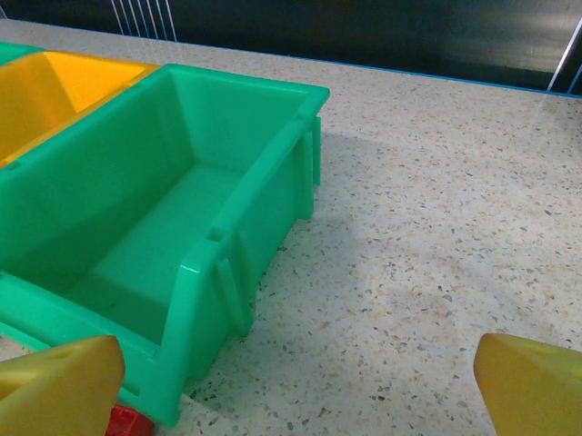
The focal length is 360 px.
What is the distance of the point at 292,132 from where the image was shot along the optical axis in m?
0.179

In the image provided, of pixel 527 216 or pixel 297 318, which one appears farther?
pixel 527 216

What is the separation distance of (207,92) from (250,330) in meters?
0.155

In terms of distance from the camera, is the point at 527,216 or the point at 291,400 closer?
the point at 291,400

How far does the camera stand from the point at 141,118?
0.223 metres

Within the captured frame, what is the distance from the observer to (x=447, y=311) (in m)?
0.192

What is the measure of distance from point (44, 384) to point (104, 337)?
0.067ft

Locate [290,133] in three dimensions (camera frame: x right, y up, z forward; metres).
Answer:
(-0.001, 0.045, 0.179)

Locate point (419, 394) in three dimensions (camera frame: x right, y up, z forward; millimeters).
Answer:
(59, -80, 163)

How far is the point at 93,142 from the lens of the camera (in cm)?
19.6

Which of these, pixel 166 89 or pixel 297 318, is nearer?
pixel 297 318

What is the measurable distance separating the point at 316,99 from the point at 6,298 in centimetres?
18.1

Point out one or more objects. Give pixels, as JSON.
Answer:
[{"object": "red brick", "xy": [127, 422]}]

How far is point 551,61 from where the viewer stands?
363 millimetres

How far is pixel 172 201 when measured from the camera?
259 millimetres

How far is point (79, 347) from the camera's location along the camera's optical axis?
8.2 cm

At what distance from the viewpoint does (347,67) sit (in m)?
0.414

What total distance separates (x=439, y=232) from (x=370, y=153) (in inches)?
3.73
